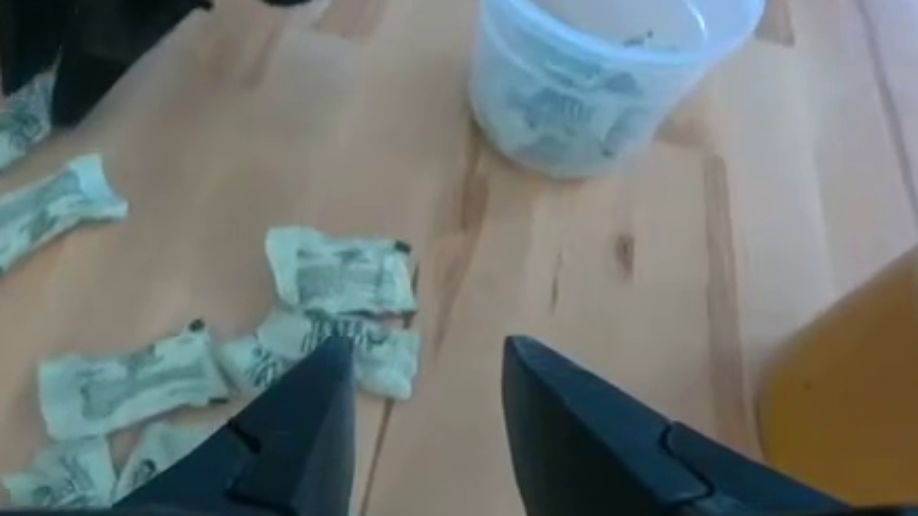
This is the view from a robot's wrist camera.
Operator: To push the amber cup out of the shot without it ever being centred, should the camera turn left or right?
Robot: Left.
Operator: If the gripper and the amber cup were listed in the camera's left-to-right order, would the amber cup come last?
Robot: Yes.
